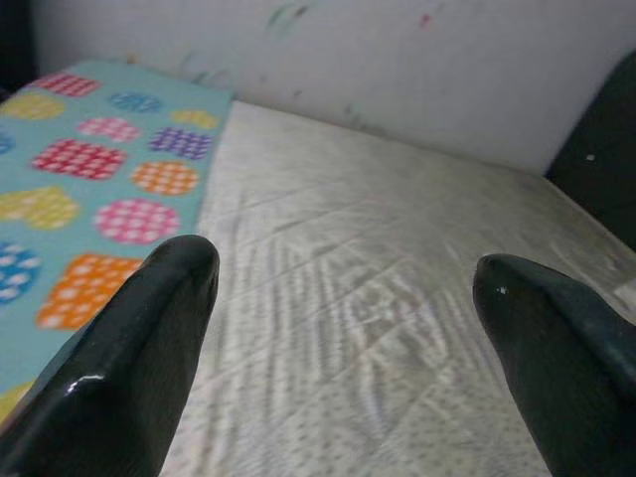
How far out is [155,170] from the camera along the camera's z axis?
31.56 inches

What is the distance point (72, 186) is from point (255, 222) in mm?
317

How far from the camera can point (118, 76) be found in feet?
3.677

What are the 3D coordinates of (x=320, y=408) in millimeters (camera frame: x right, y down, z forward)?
(-2, 205, 482)

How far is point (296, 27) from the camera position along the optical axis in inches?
47.96

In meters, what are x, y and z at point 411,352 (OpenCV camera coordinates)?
(0.132, 0.171, 0.599)

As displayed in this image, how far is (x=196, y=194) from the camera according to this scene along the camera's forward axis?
2.548ft

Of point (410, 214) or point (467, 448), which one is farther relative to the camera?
point (410, 214)

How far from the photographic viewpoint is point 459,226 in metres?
1.003

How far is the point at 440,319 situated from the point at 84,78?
3.434ft

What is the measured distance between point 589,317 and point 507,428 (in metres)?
0.561

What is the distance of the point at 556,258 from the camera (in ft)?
3.348

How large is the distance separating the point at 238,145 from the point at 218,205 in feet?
0.959

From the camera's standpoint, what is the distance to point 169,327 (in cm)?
7.1

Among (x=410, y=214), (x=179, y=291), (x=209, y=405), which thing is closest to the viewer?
(x=179, y=291)

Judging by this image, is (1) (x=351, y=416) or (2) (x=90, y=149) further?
(2) (x=90, y=149)

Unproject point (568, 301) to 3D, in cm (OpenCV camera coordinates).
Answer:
(4.4, 1.1, 7.2)

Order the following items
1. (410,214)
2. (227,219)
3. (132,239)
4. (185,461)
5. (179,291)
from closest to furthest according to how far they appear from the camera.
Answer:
1. (179,291)
2. (185,461)
3. (132,239)
4. (227,219)
5. (410,214)

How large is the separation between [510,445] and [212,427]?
1.221 feet

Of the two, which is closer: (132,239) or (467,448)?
(467,448)

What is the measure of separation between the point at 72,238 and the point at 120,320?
24.54 inches

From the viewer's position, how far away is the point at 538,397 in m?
0.076

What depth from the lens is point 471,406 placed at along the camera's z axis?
0.548 m
